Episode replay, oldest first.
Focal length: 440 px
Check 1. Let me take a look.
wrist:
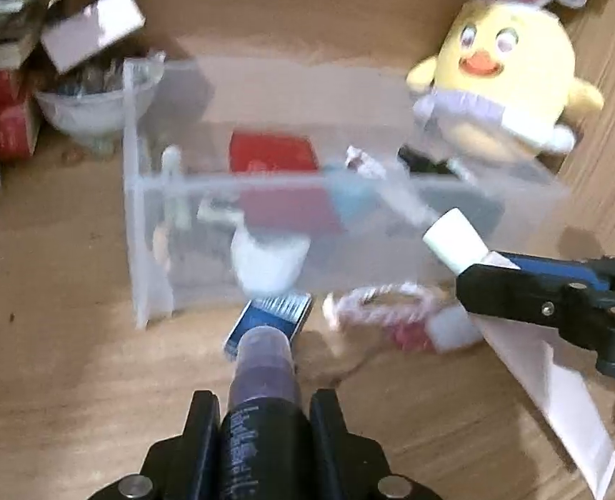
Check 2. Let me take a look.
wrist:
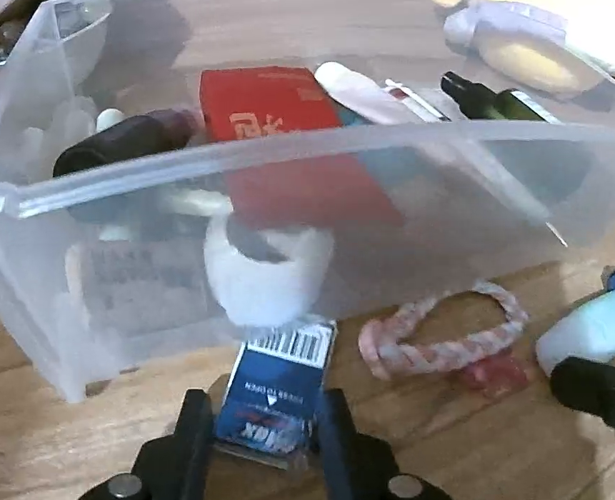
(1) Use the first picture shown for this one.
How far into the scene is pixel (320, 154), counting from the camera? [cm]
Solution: 35.5
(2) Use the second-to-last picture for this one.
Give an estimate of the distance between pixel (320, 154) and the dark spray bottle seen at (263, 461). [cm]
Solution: 29.5
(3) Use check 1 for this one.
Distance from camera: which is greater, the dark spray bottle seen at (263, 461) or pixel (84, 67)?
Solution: pixel (84, 67)
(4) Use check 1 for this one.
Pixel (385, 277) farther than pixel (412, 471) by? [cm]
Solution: 7.2
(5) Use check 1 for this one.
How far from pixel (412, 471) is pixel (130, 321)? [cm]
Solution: 15.0
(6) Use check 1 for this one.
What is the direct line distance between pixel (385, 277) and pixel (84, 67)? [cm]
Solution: 25.2
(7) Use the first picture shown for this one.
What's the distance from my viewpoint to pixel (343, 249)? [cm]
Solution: 21.2
